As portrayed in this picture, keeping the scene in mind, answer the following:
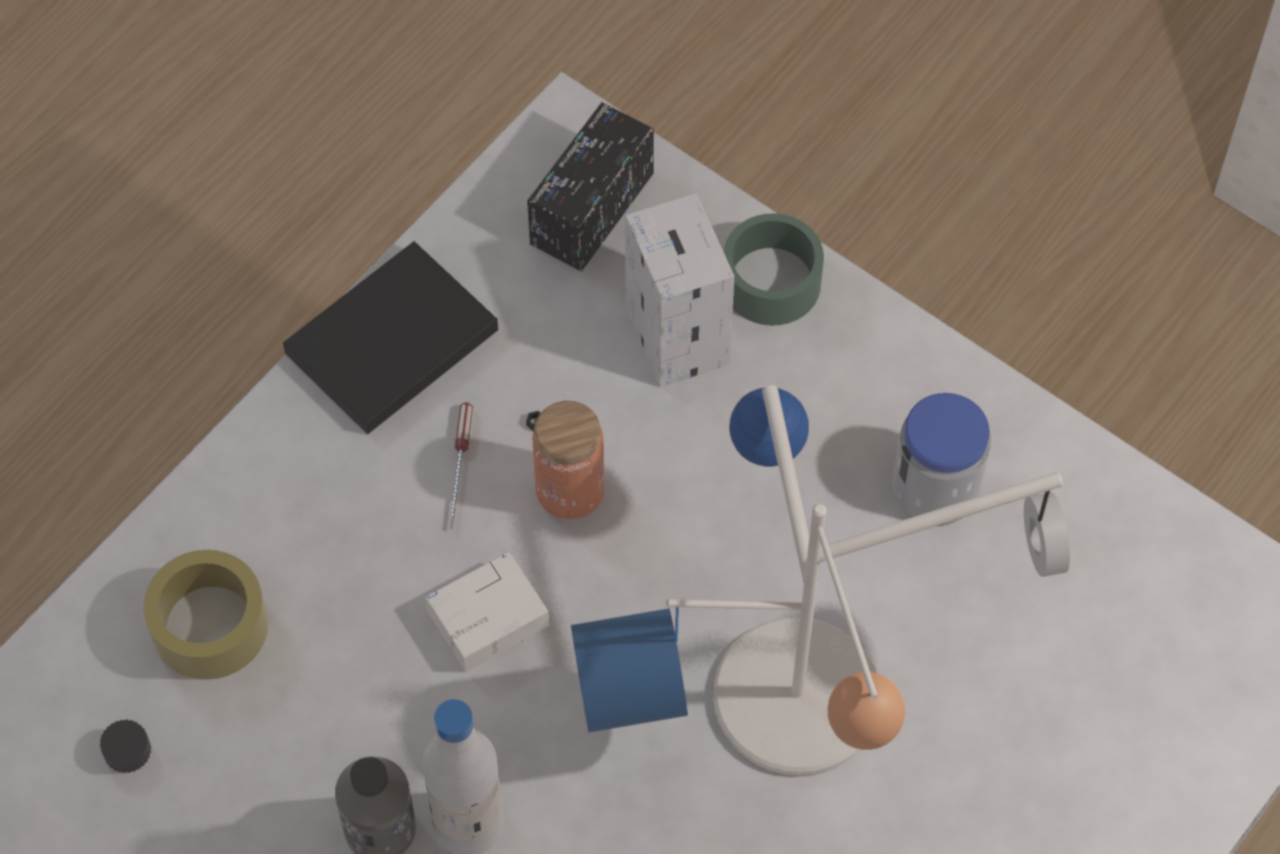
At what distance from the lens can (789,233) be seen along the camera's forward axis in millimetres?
2749

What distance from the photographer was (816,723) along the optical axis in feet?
8.320

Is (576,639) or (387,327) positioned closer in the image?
(576,639)

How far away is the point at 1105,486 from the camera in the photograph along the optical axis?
2.660 metres

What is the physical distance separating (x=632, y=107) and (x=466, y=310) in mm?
1138

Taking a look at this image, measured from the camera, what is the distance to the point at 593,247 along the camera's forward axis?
2761 mm

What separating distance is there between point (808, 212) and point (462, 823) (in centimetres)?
147.9

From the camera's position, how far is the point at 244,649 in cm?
255.1

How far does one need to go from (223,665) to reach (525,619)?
26.3 centimetres

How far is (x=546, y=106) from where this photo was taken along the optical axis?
2855mm

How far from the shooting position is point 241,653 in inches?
100.45

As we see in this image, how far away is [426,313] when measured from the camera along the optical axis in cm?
271.9

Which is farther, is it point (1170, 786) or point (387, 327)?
point (387, 327)

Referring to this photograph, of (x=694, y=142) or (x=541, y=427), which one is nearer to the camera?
(x=541, y=427)

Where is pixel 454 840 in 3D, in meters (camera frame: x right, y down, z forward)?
(-0.154, 0.344, 2.465)

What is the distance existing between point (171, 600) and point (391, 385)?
0.919 feet

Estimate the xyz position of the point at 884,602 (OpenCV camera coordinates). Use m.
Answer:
(0.215, 0.154, 2.606)
